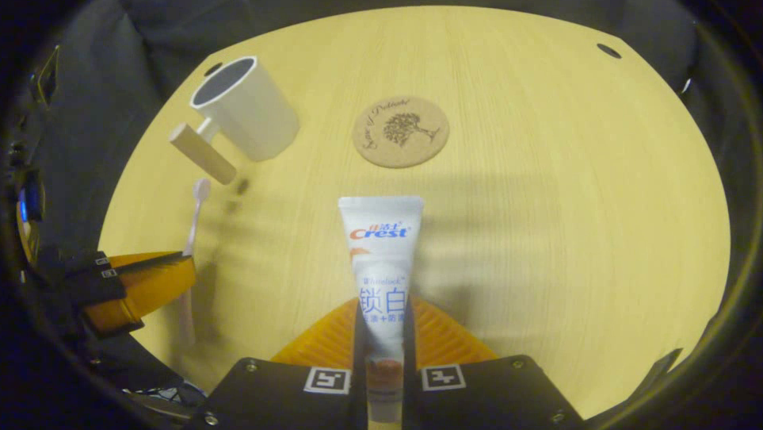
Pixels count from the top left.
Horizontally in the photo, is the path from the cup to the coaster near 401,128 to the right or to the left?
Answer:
right
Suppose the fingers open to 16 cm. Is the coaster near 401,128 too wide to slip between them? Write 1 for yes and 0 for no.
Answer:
0
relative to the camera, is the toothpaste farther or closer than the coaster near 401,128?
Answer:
closer
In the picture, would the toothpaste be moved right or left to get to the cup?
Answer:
left
